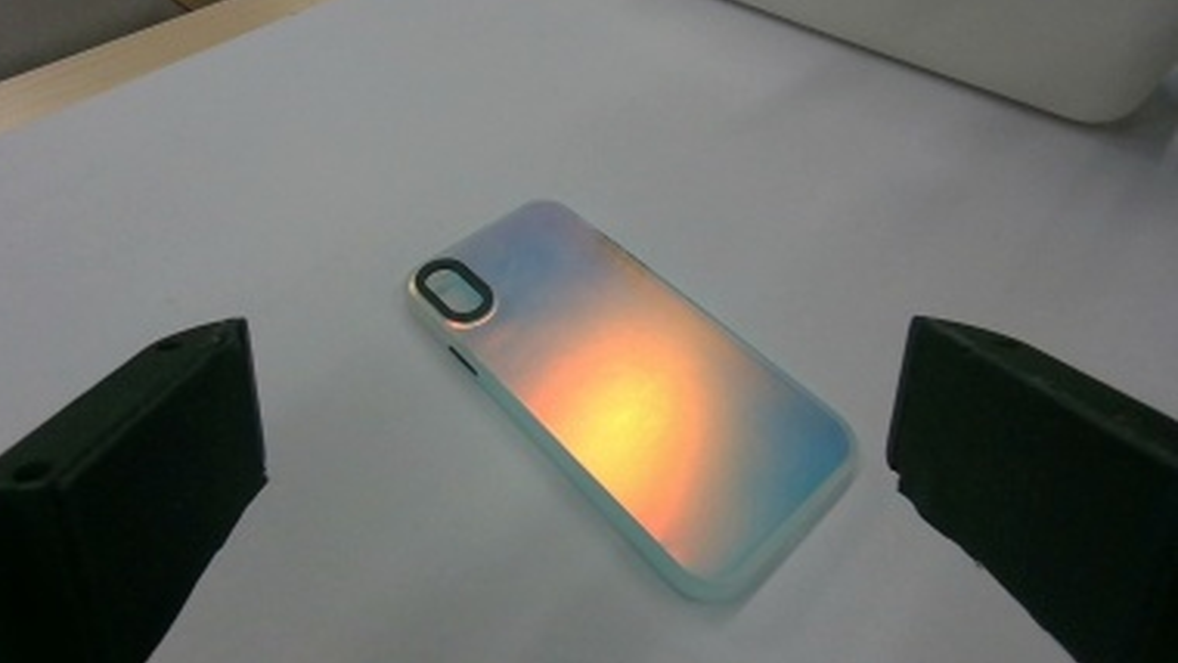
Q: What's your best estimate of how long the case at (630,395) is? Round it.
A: 16 cm
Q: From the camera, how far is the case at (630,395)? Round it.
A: 22 cm
